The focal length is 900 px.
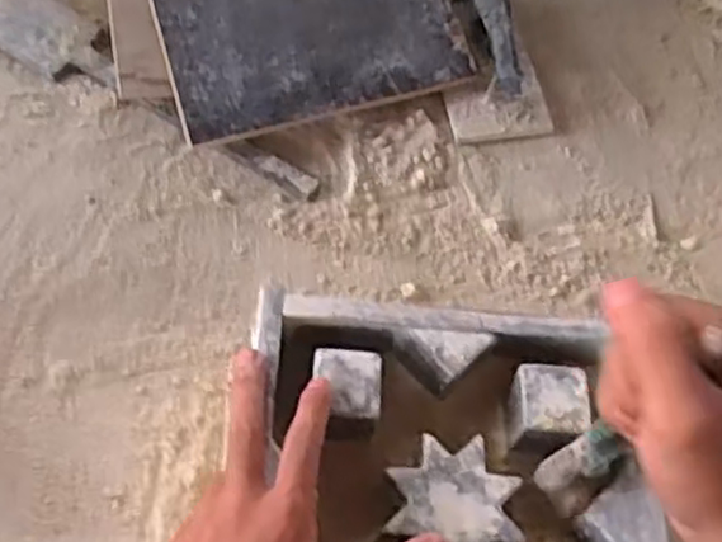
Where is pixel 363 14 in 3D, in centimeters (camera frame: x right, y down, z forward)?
(0.2, -21.6, 74.3)

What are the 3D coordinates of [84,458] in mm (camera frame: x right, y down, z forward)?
(-186, 125, 610)

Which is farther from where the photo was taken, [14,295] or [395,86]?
[395,86]

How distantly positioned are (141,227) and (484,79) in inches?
12.32

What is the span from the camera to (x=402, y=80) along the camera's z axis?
2.426ft

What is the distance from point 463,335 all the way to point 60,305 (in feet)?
0.999

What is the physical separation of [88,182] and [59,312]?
111 mm

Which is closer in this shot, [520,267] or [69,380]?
[69,380]

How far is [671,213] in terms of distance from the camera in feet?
2.435

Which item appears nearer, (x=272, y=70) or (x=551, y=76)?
(x=272, y=70)

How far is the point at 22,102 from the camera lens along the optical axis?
72.1 cm

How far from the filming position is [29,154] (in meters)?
0.703

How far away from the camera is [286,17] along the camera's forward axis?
2.374ft

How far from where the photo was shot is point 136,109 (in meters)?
0.730

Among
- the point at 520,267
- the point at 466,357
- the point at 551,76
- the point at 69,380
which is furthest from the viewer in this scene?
the point at 551,76

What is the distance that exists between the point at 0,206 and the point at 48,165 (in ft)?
0.161

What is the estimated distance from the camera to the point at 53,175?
2.287 ft

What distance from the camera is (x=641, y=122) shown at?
2.562ft

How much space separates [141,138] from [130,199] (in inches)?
2.20

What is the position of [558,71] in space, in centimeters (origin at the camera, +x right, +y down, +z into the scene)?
(17.7, -17.9, 79.9)

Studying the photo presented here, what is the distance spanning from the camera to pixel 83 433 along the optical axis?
617 millimetres

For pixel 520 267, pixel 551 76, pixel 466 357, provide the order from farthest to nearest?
pixel 551 76, pixel 520 267, pixel 466 357

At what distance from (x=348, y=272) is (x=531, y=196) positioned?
0.168 m
